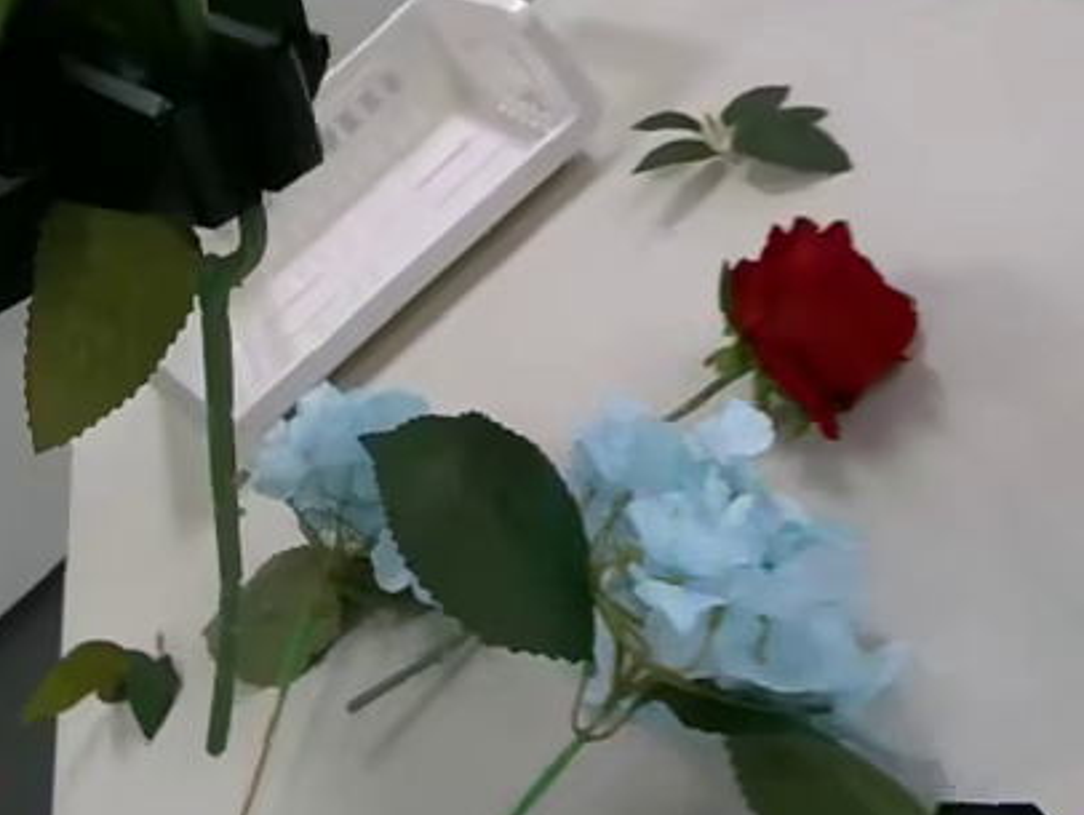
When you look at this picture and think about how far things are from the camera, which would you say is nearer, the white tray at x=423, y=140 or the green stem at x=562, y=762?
the green stem
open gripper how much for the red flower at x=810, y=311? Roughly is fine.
6 centimeters
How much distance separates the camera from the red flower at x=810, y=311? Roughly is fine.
41 centimeters
